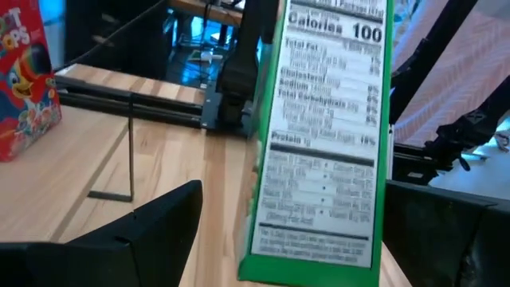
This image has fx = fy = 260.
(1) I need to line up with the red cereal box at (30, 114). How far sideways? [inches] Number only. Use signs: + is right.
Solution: -8.0
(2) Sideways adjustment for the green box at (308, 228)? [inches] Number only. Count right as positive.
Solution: +0.2
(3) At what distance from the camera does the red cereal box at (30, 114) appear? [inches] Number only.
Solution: 8.5
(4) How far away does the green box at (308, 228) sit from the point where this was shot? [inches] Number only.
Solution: 3.0
